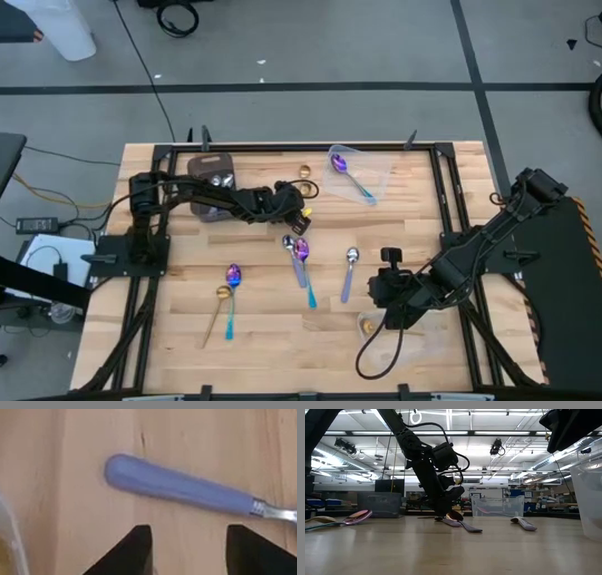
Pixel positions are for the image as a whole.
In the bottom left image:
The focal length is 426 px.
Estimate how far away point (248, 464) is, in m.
0.256
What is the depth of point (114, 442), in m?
0.243
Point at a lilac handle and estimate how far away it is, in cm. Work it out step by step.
Location: (222, 502)
Endpoints: (105, 467), (253, 504)
Size in the image = √((253 - 105)² + (504 - 467)²) = 153 px
Physical size ≈ 8.7 cm
Depth = focal length · physical size / size in the image = 426 · 8.7 / 153 = 24.2 cm
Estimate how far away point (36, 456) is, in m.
0.232
